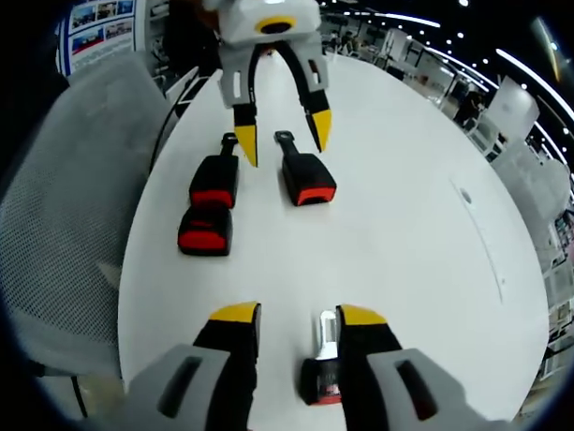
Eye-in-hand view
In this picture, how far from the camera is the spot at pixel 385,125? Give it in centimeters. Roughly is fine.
approximately 41 cm

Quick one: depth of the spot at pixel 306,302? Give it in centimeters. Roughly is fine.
approximately 17 cm

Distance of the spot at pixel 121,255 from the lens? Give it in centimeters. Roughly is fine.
approximately 19 cm

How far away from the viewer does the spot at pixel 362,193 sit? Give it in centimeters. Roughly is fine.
approximately 26 cm

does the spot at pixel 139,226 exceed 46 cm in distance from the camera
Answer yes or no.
no

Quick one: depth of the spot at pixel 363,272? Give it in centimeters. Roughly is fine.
approximately 19 cm

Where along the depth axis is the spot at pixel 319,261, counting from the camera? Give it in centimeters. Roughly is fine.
approximately 20 cm

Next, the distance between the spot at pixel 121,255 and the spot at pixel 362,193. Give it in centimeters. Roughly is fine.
approximately 34 cm

